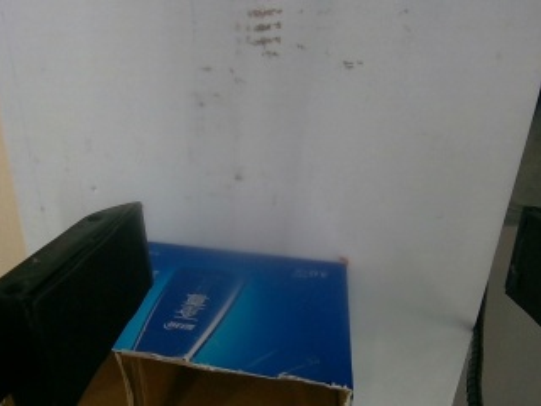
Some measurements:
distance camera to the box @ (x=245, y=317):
28.3cm
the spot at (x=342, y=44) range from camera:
30.8cm
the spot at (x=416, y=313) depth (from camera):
38.0cm
